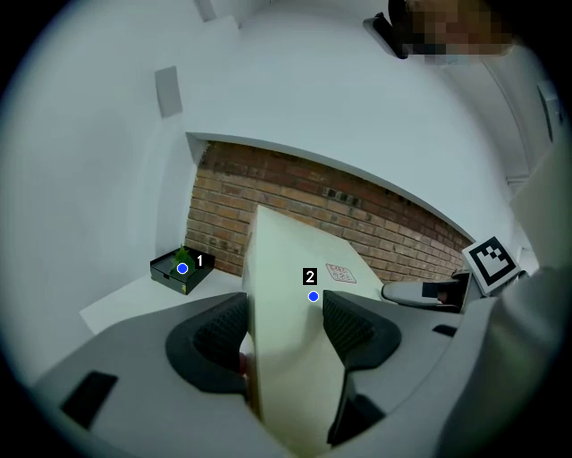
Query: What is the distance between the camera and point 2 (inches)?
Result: About 3.6 inches.
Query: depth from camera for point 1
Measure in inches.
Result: About 20.4 inches.
